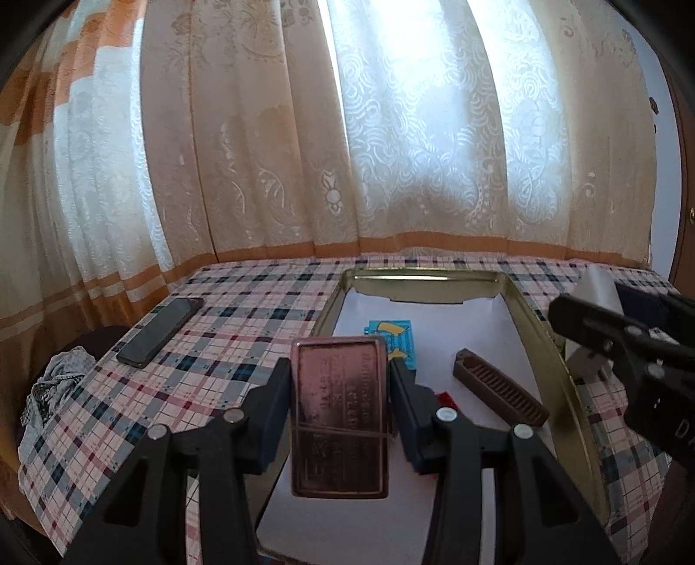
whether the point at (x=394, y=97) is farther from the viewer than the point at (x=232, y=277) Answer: nope
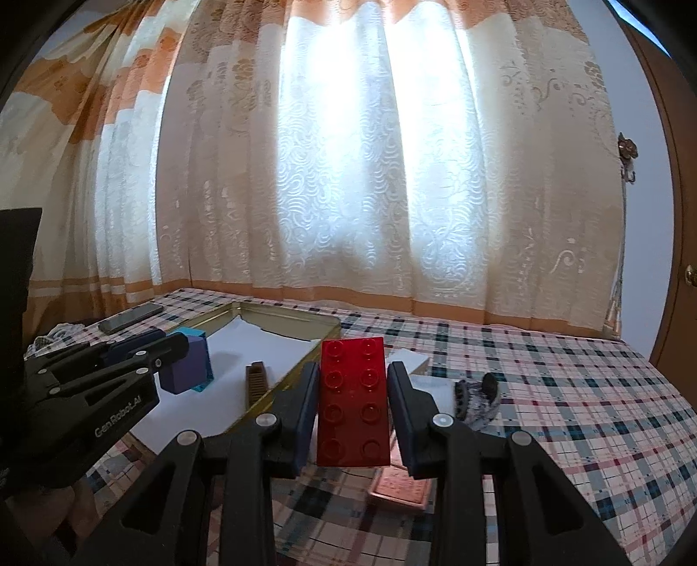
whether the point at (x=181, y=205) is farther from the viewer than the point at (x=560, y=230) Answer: yep
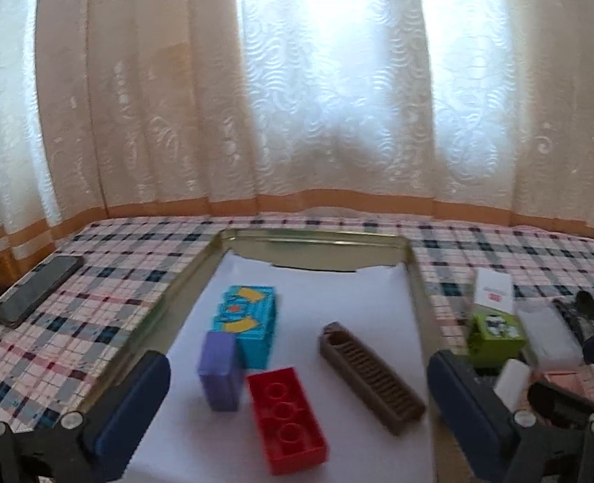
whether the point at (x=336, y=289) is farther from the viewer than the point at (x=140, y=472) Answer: yep
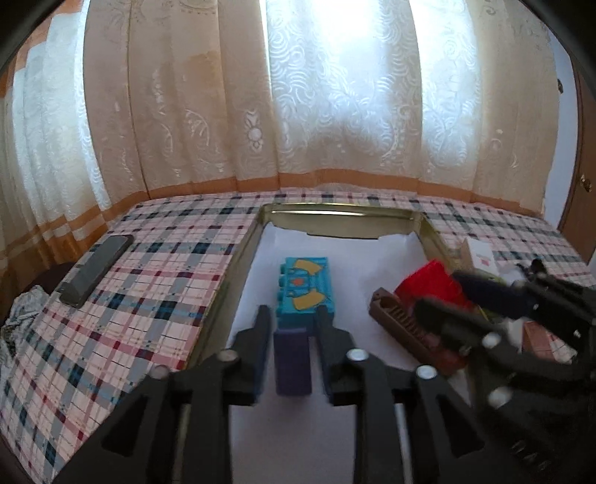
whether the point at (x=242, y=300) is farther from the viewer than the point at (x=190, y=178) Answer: nope
